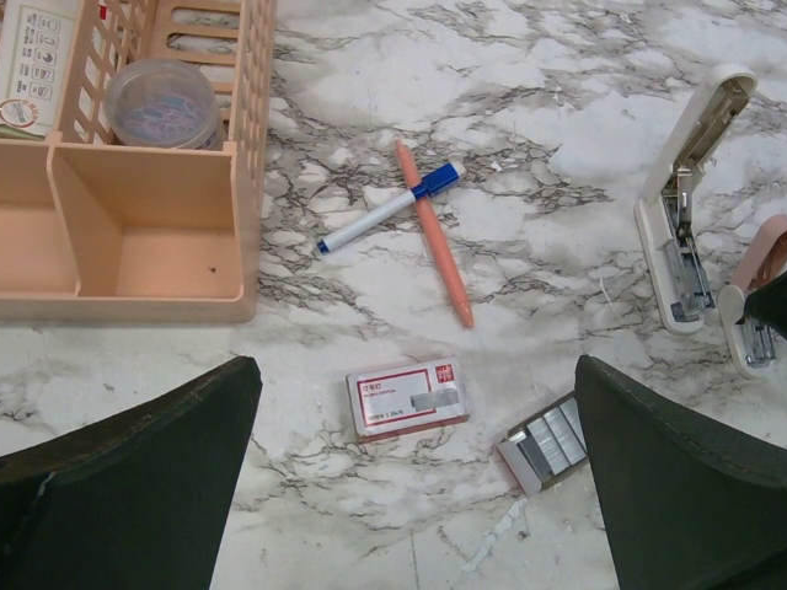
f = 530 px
Estimate how far from the lens the stapler seen at (x=724, y=92) is. No need to be exact. Reply in plain English.
=> Roughly 31 cm from the viewpoint.
What length does the red-and-white box have? No need to be exact. Reply in plain English.
=> Roughly 7 cm at its longest.
Please work out how wide the red-and-white box is. No need to be exact. Reply in plain English.
=> That'd be about 4 cm.
